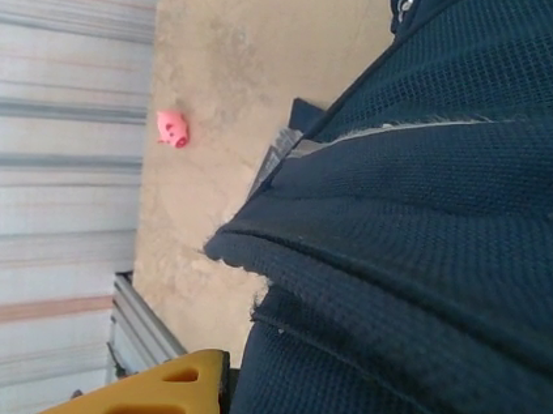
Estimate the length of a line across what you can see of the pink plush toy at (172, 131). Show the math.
Physical span ≈ 3.8 cm
Edge pixels: (172, 111), (172, 145)
Span in pixels = 145 - 111 = 34 px
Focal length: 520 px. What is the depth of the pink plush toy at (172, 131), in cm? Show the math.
Depth = focal length * physical span / span in pixels = 520 * 3.8 / 34 = 58.1 cm
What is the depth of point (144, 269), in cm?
70.4
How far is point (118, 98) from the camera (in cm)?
72.3
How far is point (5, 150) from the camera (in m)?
0.666
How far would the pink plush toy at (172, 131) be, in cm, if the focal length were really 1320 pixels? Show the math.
Depth = focal length * physical span / span in pixels = 1320 * 3.8 / 34 = 147.5 cm
